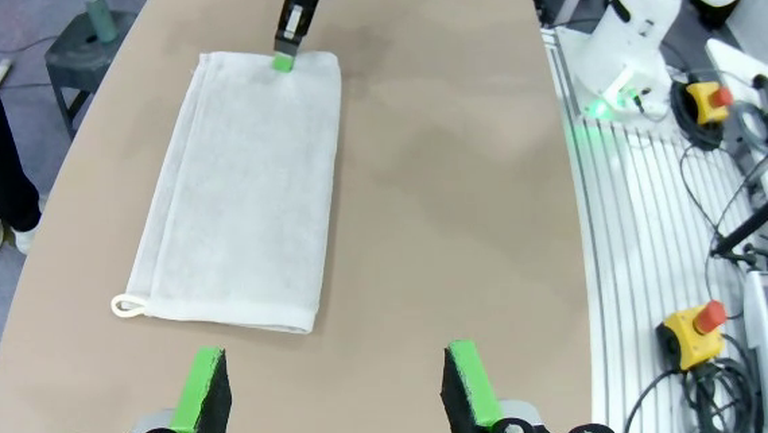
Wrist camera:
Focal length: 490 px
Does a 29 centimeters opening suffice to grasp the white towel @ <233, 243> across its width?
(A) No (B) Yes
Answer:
(B) Yes
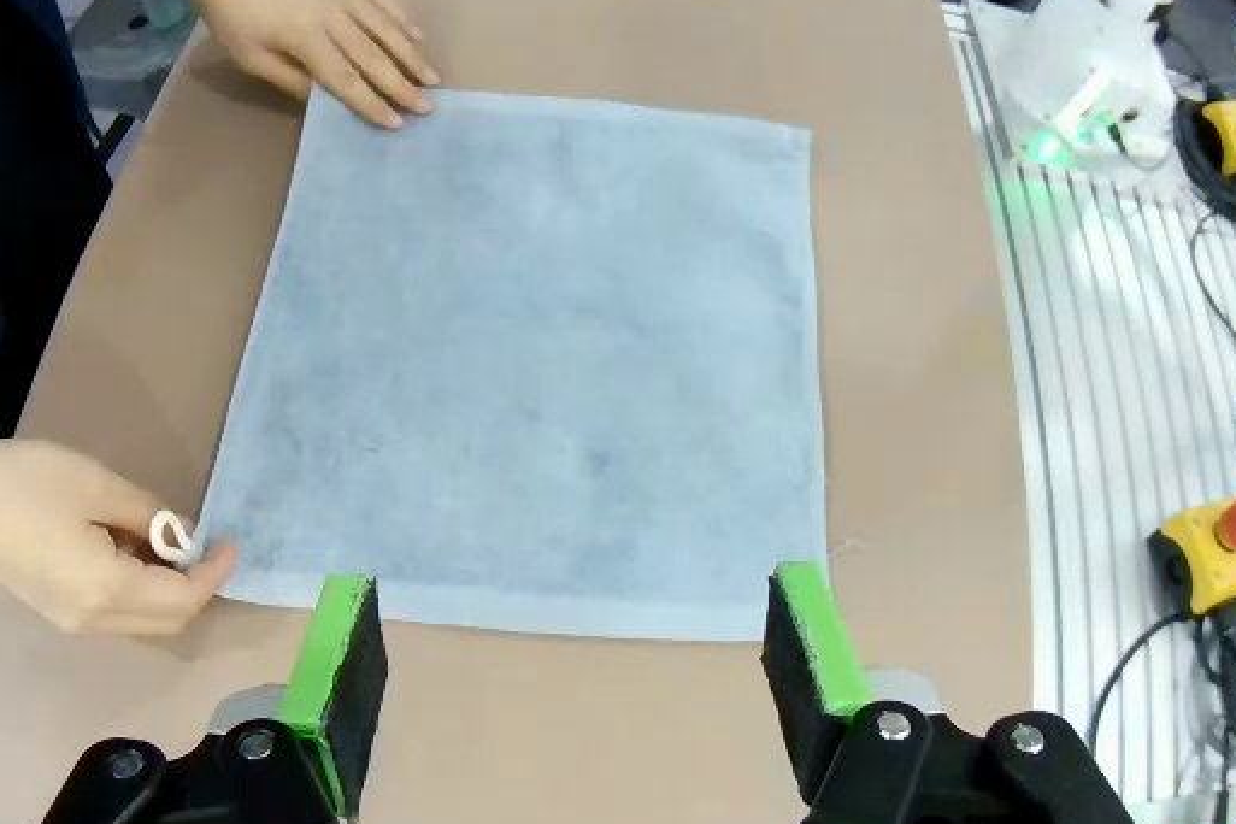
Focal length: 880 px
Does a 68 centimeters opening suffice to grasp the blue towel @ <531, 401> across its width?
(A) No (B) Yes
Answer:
(B) Yes
